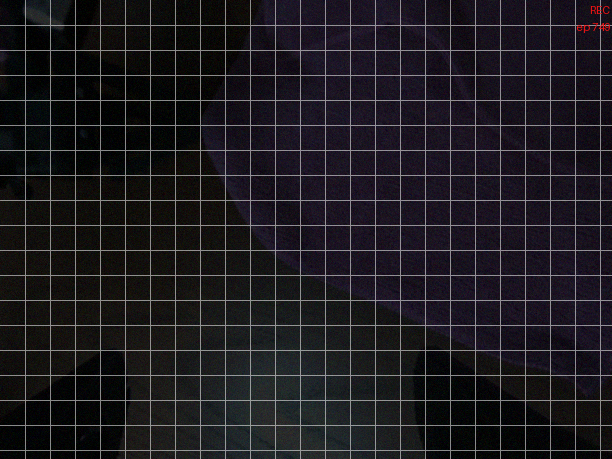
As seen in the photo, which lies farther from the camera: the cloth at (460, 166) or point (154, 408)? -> Point (154, 408)
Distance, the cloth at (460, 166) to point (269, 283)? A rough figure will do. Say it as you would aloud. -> Fifteen centimetres
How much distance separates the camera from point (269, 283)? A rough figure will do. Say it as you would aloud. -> Thirty centimetres
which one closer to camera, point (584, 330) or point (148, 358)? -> Point (584, 330)
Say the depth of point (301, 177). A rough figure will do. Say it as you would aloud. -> Thirty centimetres
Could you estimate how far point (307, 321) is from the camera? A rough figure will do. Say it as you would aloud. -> Twenty-nine centimetres
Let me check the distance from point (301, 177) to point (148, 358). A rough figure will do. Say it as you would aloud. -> Twenty centimetres
